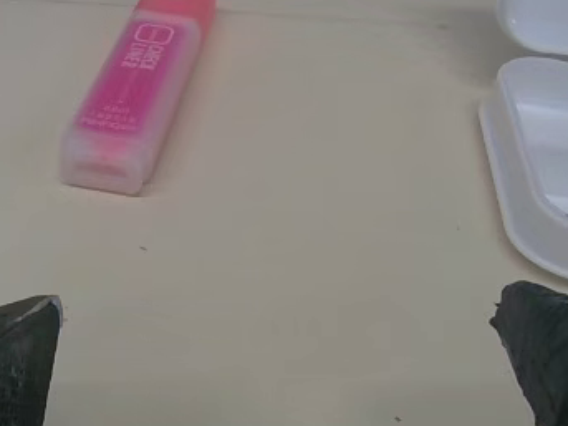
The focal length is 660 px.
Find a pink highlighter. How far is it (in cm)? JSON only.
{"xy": [111, 141], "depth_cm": 17.5}
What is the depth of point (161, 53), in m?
0.205
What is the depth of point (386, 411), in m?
0.131
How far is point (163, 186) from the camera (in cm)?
18.5
